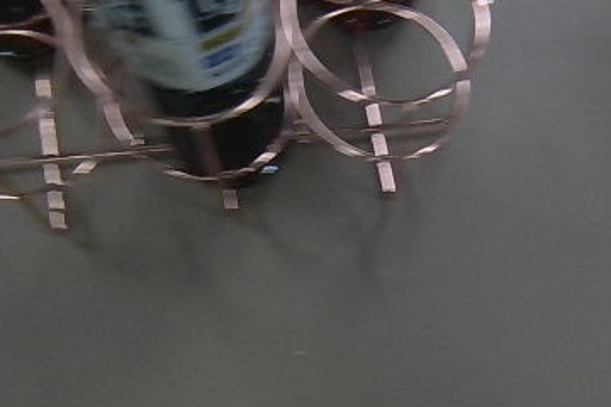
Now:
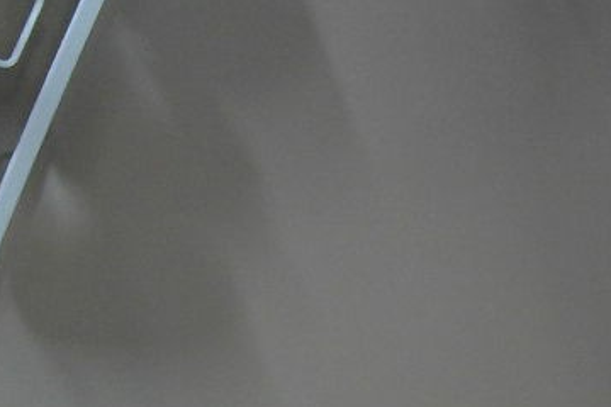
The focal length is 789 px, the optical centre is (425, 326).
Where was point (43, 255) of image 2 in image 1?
out of view
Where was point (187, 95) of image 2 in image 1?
out of view
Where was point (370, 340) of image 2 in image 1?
out of view
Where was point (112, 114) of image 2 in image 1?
out of view
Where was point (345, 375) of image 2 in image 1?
out of view
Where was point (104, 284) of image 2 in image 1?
out of view
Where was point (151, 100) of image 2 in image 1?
out of view
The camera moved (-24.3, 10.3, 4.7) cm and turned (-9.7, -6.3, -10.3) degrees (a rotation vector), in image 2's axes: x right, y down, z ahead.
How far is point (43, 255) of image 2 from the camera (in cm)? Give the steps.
In image 1: out of view, so can't triangulate
Estimated depth ≈ 39.8 cm
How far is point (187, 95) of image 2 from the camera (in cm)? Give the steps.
In image 1: out of view, so can't triangulate
Estimated depth ≈ 39.4 cm
